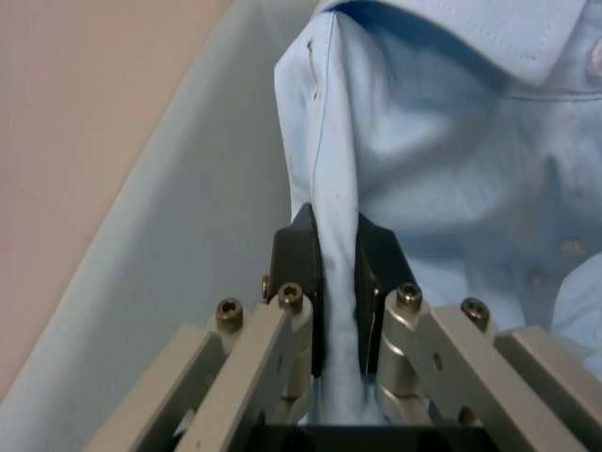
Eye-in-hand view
The distance between the lens and the point at (23,236) is 476 millimetres.
Looking through the camera, the point at (220,132) is about 672 millimetres away.
From where the picture was taken, the point at (25,79) is about 489 millimetres away.
Comparing how far the point at (206,183) and the point at (93,275) are from the camera, the nearer is the point at (93,275).
The point at (257,64) has a depth from the camera of 771 millimetres.
Looking through the camera, the point at (90,126) is about 560 millimetres away.
As the crow flies, the point at (93,275) to the point at (257,64) is 517 millimetres.
